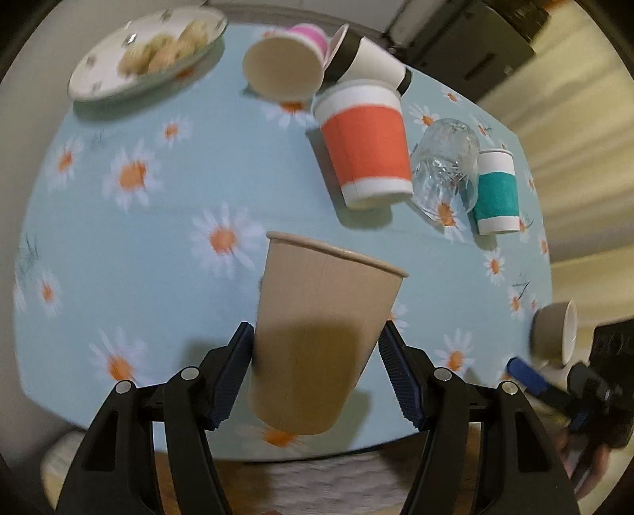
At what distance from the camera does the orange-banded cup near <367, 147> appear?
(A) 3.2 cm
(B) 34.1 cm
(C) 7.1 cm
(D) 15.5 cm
D

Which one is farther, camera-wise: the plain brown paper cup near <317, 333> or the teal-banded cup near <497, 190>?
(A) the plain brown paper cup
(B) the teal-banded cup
B

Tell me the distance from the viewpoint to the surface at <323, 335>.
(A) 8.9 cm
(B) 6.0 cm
A

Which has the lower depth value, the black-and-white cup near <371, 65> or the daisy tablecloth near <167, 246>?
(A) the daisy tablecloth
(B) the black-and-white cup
A

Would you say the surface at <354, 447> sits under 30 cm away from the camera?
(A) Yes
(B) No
A

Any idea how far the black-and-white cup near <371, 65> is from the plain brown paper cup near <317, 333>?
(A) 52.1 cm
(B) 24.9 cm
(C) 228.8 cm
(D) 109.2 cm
B

